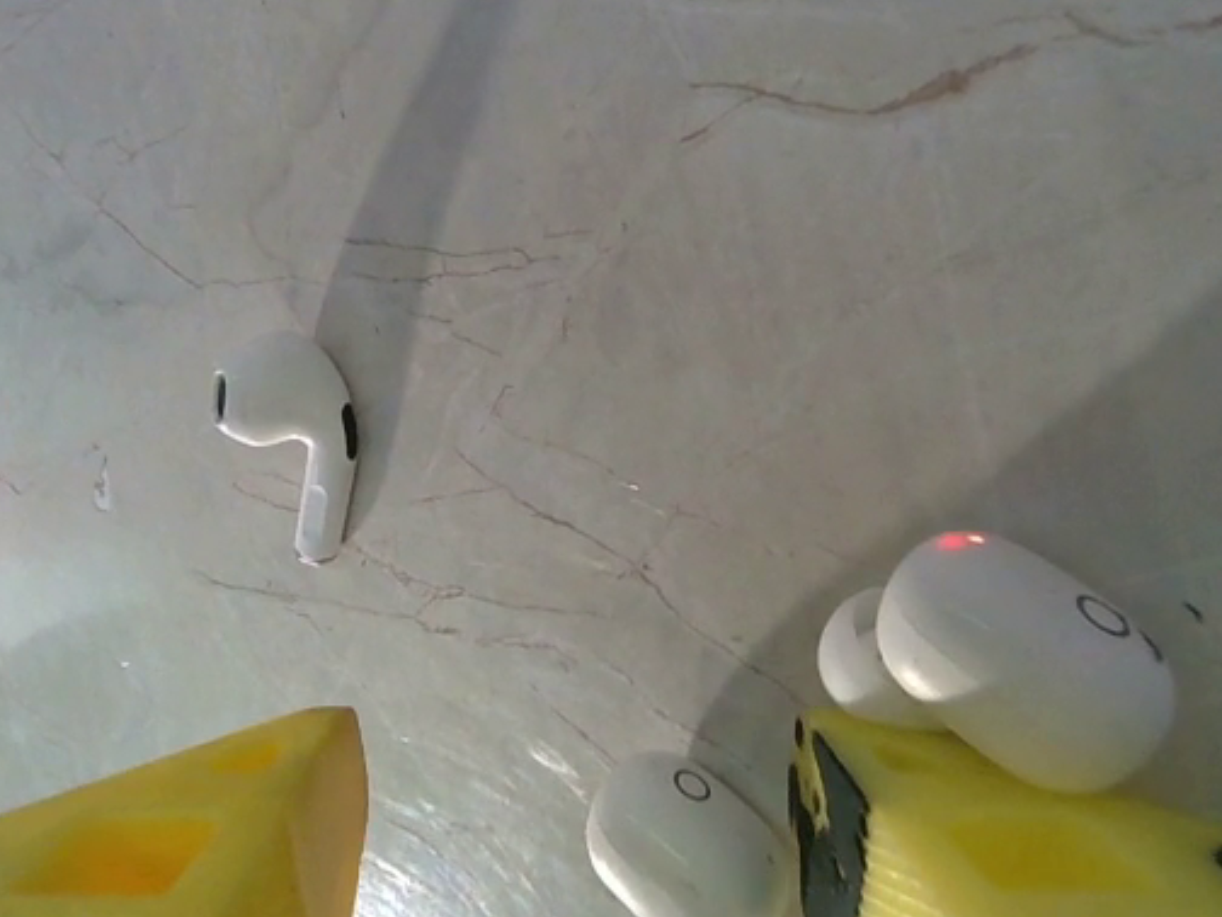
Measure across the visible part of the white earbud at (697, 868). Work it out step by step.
Real size ≈ 1.6 cm
Endpoints: (633, 911), (765, 825)
Size in pixels = √((765 - 633)² + (911 - 825)²) = 158 px
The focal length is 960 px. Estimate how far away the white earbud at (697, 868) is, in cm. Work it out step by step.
Depth = focal length · real size / size in pixels = 960 · 1.6 / 158 = 9.7 cm
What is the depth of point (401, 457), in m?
0.125
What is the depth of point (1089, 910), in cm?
5.7
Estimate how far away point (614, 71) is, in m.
0.096
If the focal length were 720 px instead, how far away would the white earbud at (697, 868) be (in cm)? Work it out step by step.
Depth = focal length · real size / size in pixels = 720 · 1.6 / 158 = 7.3 cm
